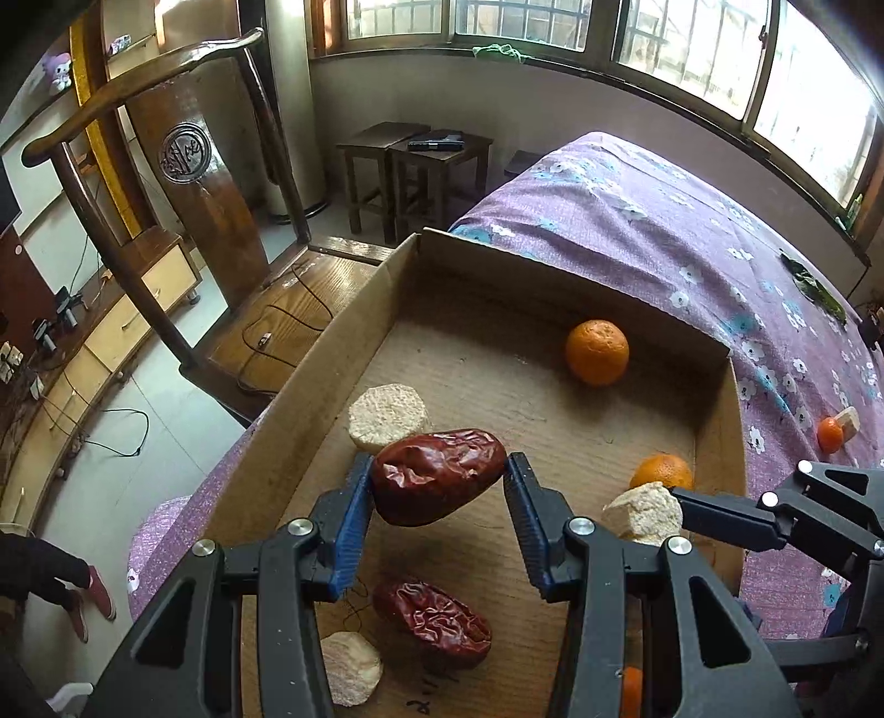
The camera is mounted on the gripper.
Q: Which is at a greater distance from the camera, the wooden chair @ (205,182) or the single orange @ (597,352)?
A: The more distant is the wooden chair.
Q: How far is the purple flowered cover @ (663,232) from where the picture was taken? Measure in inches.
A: The purple flowered cover @ (663,232) sits about 10.9 inches away.
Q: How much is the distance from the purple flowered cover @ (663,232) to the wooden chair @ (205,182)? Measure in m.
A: Around 0.649 meters, point to point.
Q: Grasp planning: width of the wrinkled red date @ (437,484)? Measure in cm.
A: Roughly 2.7 centimeters.
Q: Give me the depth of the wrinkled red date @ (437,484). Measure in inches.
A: The depth is 3.8 inches.
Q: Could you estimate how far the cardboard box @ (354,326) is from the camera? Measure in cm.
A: About 15.6 centimeters from the camera.
